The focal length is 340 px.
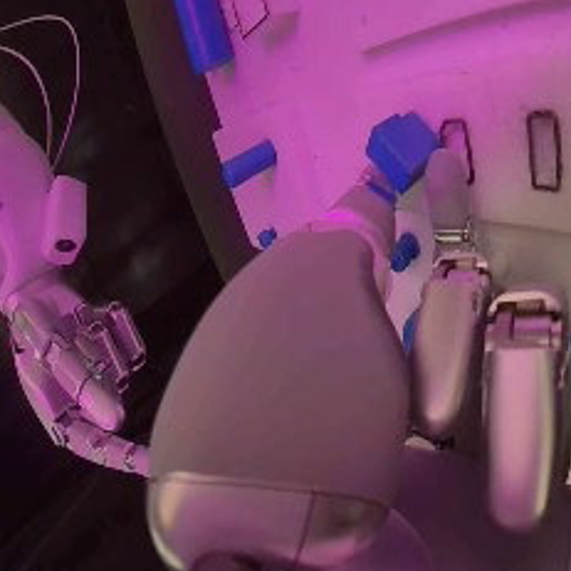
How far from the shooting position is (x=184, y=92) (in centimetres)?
41.8

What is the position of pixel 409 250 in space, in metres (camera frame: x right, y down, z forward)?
(0.066, -0.015, 0.173)

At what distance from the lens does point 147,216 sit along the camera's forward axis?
3.554 feet

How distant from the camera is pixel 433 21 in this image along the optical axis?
100 millimetres

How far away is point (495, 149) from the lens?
10.2 cm

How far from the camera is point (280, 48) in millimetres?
199

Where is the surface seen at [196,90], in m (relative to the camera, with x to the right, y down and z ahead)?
(-0.114, -0.177, 0.376)

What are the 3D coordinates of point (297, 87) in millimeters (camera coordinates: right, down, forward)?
(4, -99, 202)

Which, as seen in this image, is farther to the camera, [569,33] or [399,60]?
[399,60]

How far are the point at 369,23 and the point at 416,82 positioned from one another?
0.03 meters

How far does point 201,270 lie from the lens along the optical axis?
3.960ft

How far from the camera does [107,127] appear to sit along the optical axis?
955 millimetres

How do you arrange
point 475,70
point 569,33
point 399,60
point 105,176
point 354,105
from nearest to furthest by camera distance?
point 569,33 → point 475,70 → point 399,60 → point 354,105 → point 105,176

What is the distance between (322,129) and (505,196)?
0.12m

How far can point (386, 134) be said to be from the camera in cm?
11.7

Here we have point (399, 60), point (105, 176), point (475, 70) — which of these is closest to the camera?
point (475, 70)

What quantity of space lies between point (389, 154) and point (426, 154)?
16mm

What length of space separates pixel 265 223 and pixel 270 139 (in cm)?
8.3

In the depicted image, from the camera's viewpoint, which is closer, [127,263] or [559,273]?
[559,273]

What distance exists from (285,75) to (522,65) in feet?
0.52

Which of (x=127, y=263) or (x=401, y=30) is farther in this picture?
(x=127, y=263)

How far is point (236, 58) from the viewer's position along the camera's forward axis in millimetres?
253

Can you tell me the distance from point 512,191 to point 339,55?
0.11 meters
